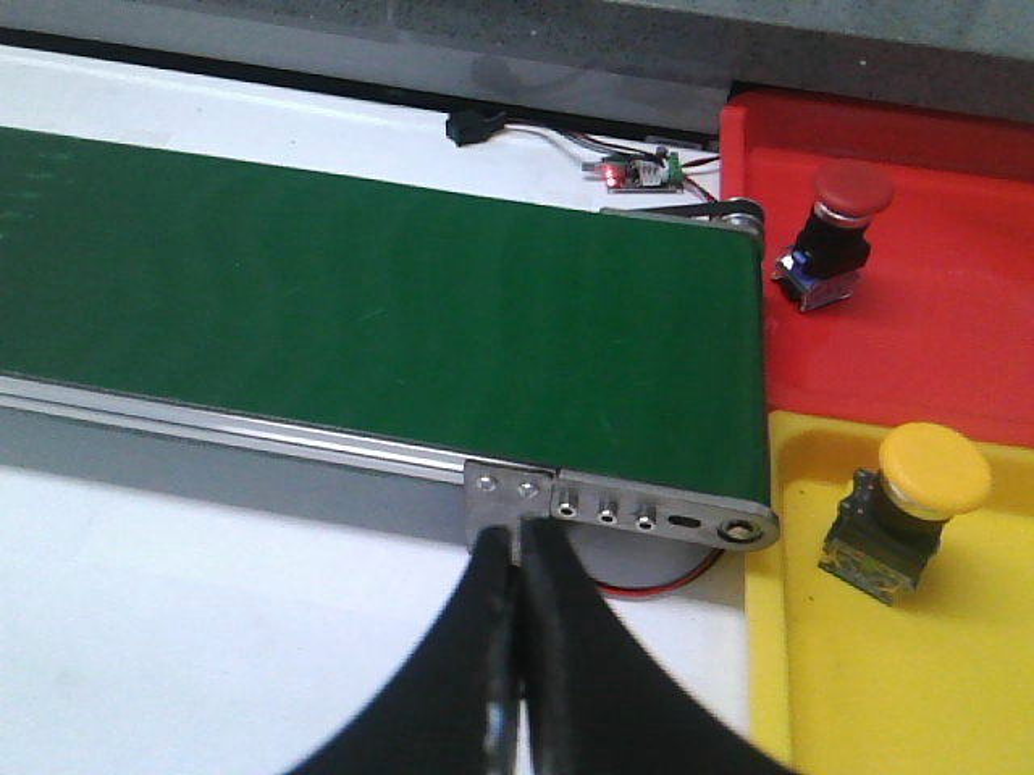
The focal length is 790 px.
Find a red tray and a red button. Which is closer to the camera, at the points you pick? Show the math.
Red tray: pixel (931, 343), depth ≈ 42.2 cm
Red button: pixel (857, 189), depth ≈ 38.1 cm
Depths: 38.1 < 42.2
Closer to the camera: red button
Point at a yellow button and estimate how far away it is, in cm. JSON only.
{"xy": [934, 469], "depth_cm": 28.3}
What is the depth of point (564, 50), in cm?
50.0
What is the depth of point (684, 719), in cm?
6.7
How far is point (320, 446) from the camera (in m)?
0.30
